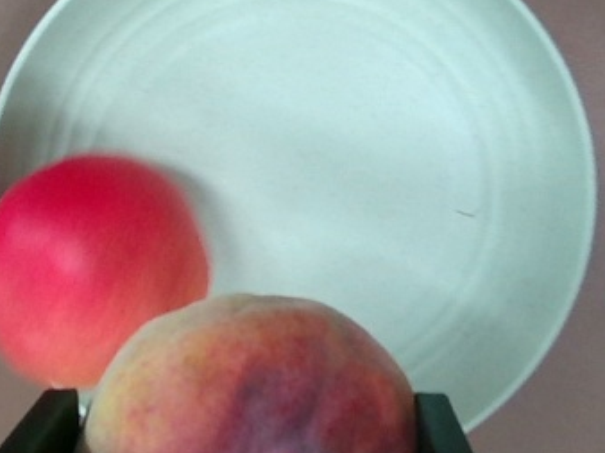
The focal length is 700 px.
<question>depth from camera for the spot at 516,430</question>
<answer>31.4cm</answer>
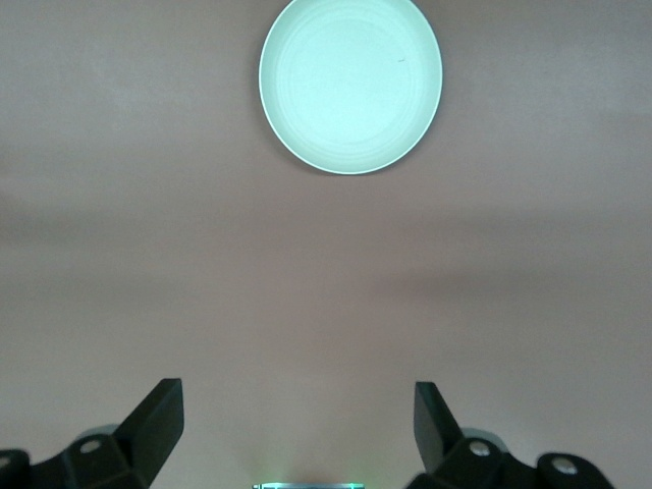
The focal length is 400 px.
<question>depth from camera for the spot at 626,207</question>
<answer>54.3cm</answer>
